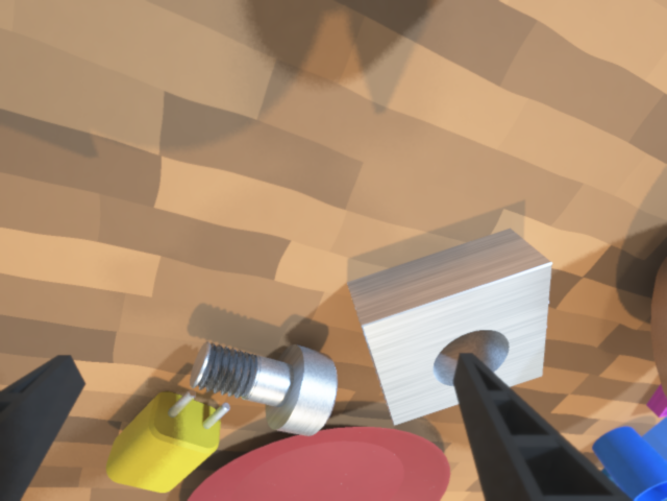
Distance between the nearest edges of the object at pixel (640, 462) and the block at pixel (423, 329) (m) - 0.18m
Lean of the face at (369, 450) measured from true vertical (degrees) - 90°
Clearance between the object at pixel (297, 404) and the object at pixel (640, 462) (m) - 0.27m
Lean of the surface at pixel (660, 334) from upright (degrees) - 35°
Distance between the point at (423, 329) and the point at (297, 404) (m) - 0.06m
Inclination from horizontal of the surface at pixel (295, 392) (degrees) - 85°
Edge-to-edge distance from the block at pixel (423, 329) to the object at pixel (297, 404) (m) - 0.02m
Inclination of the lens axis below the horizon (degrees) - 57°
